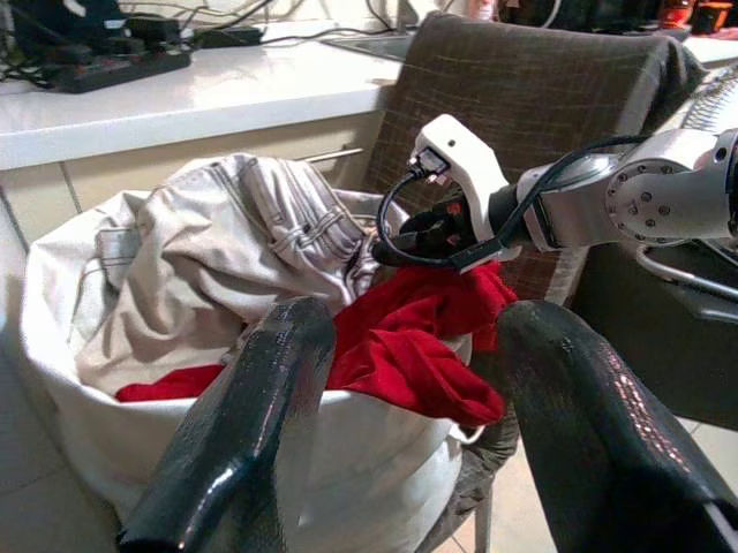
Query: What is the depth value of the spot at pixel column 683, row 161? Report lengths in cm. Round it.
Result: Approx. 25 centimeters.
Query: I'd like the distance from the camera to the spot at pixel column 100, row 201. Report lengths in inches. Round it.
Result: Approx. 22 inches.
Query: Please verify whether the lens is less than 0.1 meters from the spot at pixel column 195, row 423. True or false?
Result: True.
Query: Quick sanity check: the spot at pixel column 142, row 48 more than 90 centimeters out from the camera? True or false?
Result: False.
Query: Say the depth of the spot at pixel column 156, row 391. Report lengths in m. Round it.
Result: Approx. 0.40 meters.
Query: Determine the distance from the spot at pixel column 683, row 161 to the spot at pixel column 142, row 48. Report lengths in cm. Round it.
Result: Approx. 77 centimeters.
